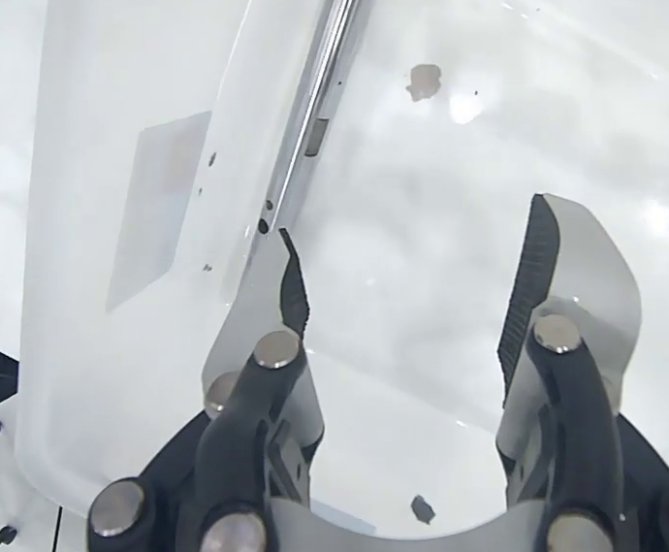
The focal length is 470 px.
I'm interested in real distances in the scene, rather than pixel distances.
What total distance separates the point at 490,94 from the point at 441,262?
76 mm

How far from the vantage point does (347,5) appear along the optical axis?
0.160 metres

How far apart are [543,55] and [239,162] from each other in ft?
0.435

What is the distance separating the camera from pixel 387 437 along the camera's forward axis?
0.257 m

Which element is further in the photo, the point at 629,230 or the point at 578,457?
the point at 629,230

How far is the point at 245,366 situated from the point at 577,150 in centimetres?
14.2

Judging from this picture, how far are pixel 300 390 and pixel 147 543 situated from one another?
0.029 meters

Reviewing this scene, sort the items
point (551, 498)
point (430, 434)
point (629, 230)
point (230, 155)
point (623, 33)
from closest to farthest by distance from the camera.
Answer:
point (551, 498)
point (623, 33)
point (629, 230)
point (230, 155)
point (430, 434)

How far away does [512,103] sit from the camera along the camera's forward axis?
6.32 inches

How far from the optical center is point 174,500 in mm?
82

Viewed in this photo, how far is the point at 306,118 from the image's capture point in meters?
0.187

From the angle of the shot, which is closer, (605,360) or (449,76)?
(605,360)

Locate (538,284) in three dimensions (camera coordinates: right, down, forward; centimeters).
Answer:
(4.3, 0.3, 9.5)

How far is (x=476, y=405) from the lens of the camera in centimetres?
23.7

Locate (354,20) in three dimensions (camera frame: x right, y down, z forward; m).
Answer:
(0.005, -0.093, 0.162)

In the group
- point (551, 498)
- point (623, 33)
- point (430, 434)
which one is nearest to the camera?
point (551, 498)

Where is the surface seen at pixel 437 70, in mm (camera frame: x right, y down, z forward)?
(37, -76, 163)

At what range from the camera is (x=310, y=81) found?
0.179 metres

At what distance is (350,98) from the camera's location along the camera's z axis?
0.178m

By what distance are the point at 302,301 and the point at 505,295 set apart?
120 millimetres

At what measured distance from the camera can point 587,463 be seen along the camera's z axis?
0.213ft

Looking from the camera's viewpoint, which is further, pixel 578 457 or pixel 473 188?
pixel 473 188

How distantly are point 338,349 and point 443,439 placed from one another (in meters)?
0.073
